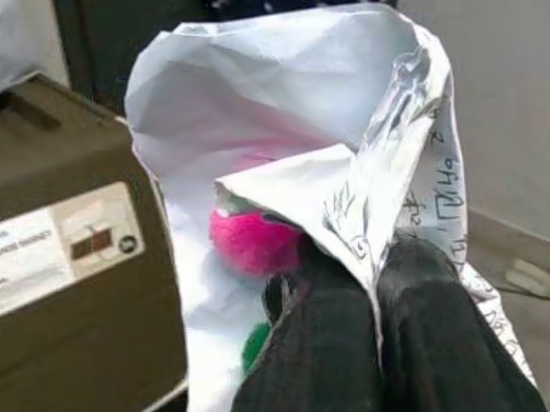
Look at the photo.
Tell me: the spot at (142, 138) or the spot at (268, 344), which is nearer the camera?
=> The spot at (268, 344).
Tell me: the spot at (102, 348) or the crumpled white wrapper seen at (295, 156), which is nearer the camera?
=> The crumpled white wrapper seen at (295, 156).
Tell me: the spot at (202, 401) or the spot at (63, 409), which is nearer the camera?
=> The spot at (202, 401).
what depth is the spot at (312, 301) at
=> 71 mm.
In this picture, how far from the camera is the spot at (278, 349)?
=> 65 mm.
